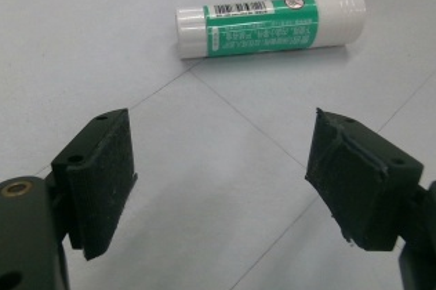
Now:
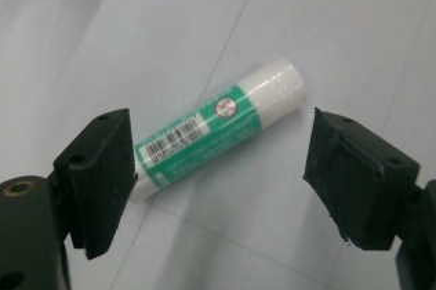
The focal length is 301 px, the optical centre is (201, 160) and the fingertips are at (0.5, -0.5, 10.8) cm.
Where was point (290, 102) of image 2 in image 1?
[346, 29]
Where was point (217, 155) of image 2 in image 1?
[267, 45]
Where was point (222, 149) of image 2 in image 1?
[275, 40]
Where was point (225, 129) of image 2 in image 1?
[287, 16]
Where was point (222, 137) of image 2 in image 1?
[281, 23]
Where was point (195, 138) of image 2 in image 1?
[259, 13]
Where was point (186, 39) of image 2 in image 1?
out of view
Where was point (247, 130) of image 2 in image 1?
[303, 31]
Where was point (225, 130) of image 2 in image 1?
[286, 17]
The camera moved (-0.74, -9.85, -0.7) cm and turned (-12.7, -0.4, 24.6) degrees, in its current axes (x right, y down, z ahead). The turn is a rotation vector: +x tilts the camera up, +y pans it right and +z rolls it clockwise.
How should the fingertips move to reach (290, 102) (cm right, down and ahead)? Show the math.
Same point in image 1: (346, 29)
Lens distortion: small
Corrected for the turn = (346, 29) rotated by (12.7, 0.4, -24.6) degrees = (278, -120)
Disparity in y = -120 - 102 = -222 px
Pixels from centre = -120 - 160 = -280 px
Depth = (focal length * move down - pixels from centre * move ahead) / disparity = (301 * (-9.85) - (-280) * (-0.7)) / (-222) = (-2964.85 - 196) / (-222) = -3160.85 / (-222) = 14.2 cm
Right of the camera = (x - centre x) * depth / focal length = (290 - 201) * 14.2 / 301 = 4.2 cm
Down from the camera = (y - centre y) * depth / focal length = (102 - 160) * 14.2 / 301 = -2.7 cm
From the fingertips = (right, down, depth) - fingertips = (4.2, -2.7, 14.2) - (0.5, -0.5, 10.8) = (3.7, -2.2, 3.4) cm
Would closing now pinch that exact spot? no
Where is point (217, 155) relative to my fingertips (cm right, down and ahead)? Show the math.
Same point in image 1: (267, 45)
Lens distortion: small
Corrected for the turn = (267, 45) rotated by (12.7, 0.4, -24.6) degrees = (202, -59)
Disparity in y = -59 - 155 = -214 px
Pixels from centre = -59 - 160 = -219 px
Depth = (focal length * move down - pixels from centre * move ahead) / disparity = (301 * (-9.85) - (-219) * (-0.7)) / (-214) = (-2964.85 - 153.3) / (-214) = -3118.15 / (-214) = 14.6 cm
Right of the camera = (x - centre x) * depth / focal length = (217 - 201) * 14.6 / 301 = 0.8 cm
Down from the camera = (y - centre y) * depth / focal length = (155 - 160) * 14.6 / 301 = -0.2 cm
From the fingertips = (right, down, depth) - fingertips = (0.8, -0.2, 14.6) - (0.5, -0.5, 10.8) = (0.3, 0.3, 3.8) cm
Would closing now pinch that exact spot? no
